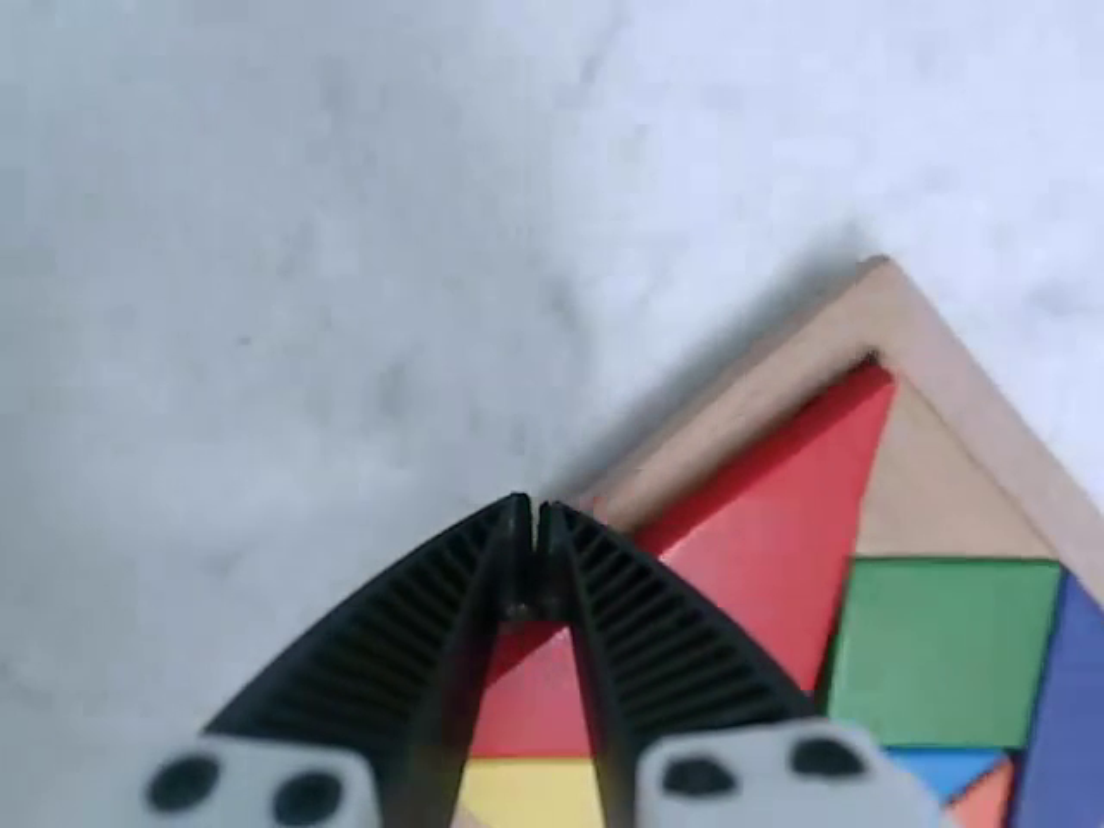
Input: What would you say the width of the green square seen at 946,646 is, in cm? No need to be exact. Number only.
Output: 4
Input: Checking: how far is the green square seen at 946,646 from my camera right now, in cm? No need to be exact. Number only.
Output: 14
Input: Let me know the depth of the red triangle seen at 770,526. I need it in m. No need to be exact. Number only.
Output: 0.13
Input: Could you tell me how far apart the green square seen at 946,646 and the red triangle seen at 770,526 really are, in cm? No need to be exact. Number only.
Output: 4
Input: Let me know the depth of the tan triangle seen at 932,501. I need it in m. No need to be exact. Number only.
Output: 0.13
